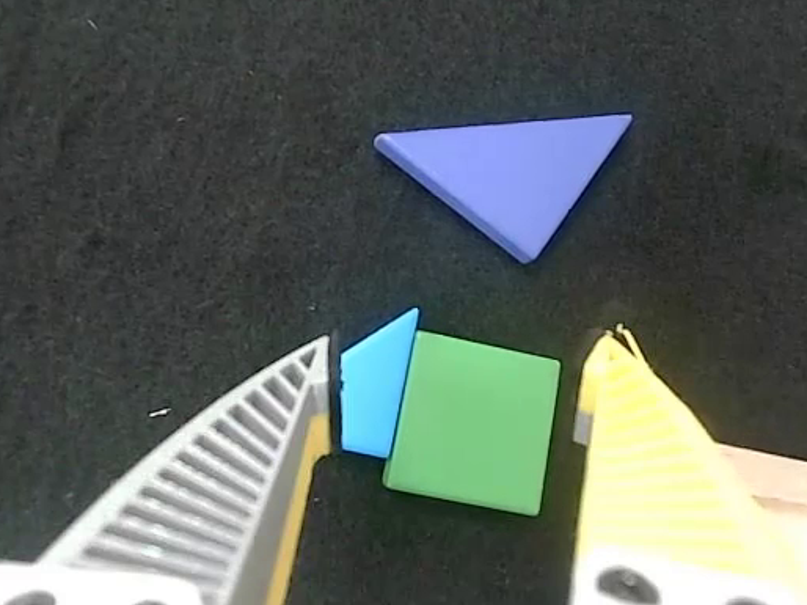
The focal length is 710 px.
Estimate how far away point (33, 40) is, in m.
0.166
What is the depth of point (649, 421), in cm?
11.0
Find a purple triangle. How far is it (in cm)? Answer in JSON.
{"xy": [515, 173], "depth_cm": 17.0}
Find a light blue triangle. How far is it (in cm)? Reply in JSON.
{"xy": [379, 388], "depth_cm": 15.5}
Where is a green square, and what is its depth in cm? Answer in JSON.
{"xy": [474, 421], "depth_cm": 15.7}
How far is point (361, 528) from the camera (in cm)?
15.8
